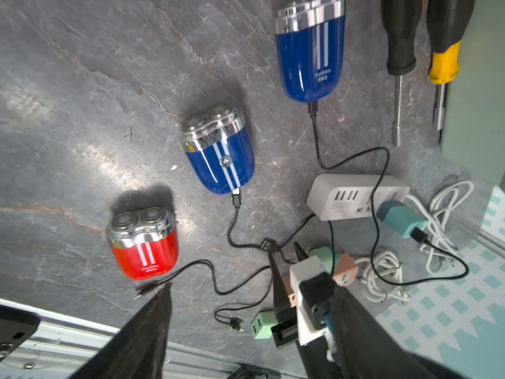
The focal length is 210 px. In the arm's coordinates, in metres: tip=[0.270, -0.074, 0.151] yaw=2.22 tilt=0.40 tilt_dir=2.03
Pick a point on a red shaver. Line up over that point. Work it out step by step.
Red shaver: at (143, 246)
Going straight down, the gripper lands at: (200, 180)
Error right in the image: about -0.058 m
Error up in the image: about -0.048 m
Image right, in the arm's axes = (cos(yaw), sin(yaw)) = (cos(2.22), sin(2.22)) = (-0.605, 0.797)
Image up, in the arm's axes = (-sin(yaw), cos(yaw)) = (-0.797, -0.605)
Move = error right * image right + error up * image up = -0.058 * (-0.605, 0.797) + (-0.048) * (-0.797, -0.605) = (0.073, -0.017) m
Target = tip + move = (0.270, -0.074) + (0.073, -0.017) = (0.343, -0.091) m
Length of the move = sqrt(0.073^2 + (-0.017)^2) = 0.075 m
Lined up before the move (within 0.02 m)? 0.075 >= 0.02, so no
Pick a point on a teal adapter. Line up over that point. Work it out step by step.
Teal adapter: at (401, 220)
Going straight down, the gripper lands at: (200, 180)
Error right in the image: about 0.246 m
Error up in the image: about -0.093 m
Image right, in the arm's axes = (cos(yaw), sin(yaw)) = (cos(2.22), sin(2.22)) = (-0.605, 0.797)
Image up, in the arm's axes = (-sin(yaw), cos(yaw)) = (-0.797, -0.605)
Move = error right * image right + error up * image up = 0.246 * (-0.605, 0.797) + (-0.093) * (-0.797, -0.605) = (-0.075, 0.252) m
Target = tip + move = (0.270, -0.074) + (-0.075, 0.252) = (0.195, 0.178) m
Length of the move = sqrt((-0.075)^2 + 0.252^2) = 0.263 m
Lined up before the move (within 0.02 m)? 0.263 >= 0.02, so no
